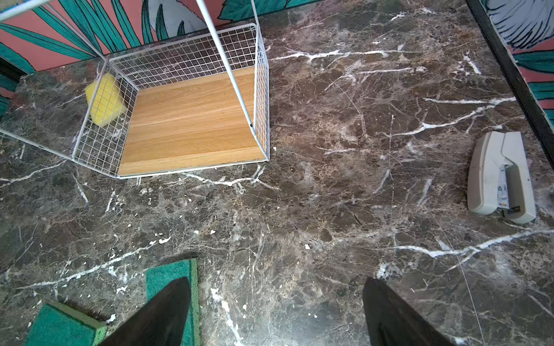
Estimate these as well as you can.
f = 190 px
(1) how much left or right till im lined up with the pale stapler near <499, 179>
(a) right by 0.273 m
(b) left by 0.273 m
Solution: a
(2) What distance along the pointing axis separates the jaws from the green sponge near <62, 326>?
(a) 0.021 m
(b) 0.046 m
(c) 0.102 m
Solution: c
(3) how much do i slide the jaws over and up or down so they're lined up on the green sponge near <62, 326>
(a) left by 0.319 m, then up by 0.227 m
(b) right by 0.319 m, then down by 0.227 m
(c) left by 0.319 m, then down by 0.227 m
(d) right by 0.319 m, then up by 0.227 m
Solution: c
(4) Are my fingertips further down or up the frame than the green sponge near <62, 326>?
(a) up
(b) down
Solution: a
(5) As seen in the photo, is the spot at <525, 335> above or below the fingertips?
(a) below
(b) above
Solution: a
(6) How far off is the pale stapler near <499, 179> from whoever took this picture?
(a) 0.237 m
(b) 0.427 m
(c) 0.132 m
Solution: a
